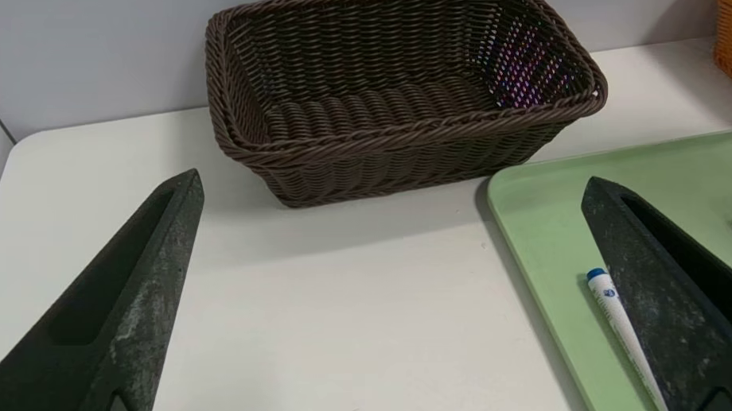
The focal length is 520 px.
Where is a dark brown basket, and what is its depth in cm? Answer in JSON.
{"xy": [396, 87], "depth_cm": 53.1}
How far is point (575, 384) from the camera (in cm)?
33.6
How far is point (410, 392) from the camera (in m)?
0.34
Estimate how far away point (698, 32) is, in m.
0.60
